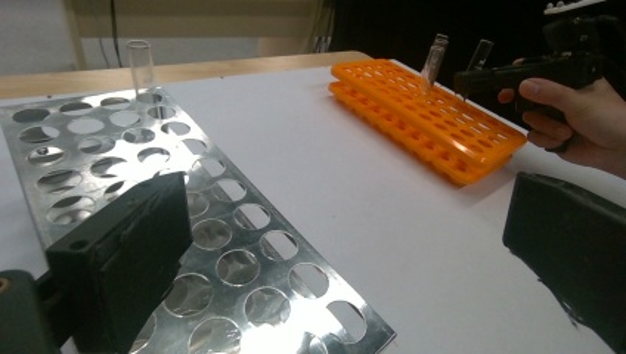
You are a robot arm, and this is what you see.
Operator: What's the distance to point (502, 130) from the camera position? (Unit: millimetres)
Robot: 387 millimetres
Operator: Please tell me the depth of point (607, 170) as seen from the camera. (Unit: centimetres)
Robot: 35.4 centimetres
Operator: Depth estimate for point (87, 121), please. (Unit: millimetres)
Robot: 203 millimetres
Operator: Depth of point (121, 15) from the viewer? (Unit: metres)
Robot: 1.307 metres
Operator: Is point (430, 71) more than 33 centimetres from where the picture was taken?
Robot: yep
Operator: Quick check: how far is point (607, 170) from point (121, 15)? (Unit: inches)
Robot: 63.3 inches
